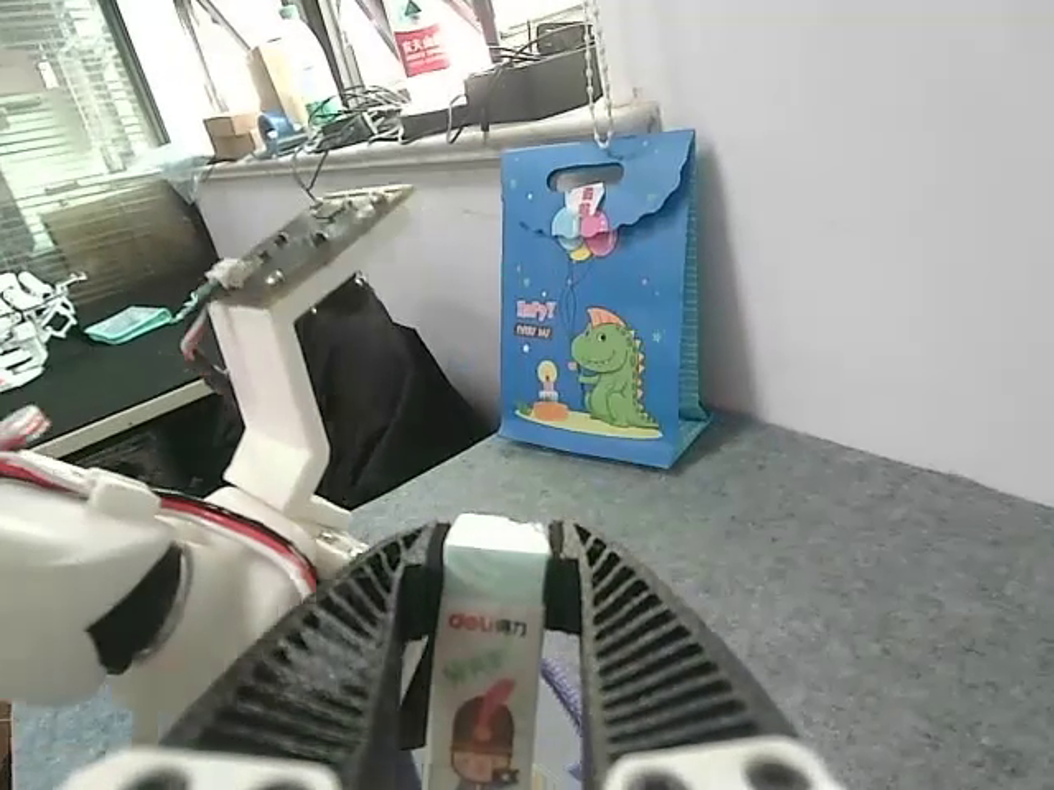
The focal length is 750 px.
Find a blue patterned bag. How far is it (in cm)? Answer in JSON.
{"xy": [598, 250], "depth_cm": 61.2}
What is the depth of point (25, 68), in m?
1.827
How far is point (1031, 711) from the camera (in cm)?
34.4
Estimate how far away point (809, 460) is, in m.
0.553
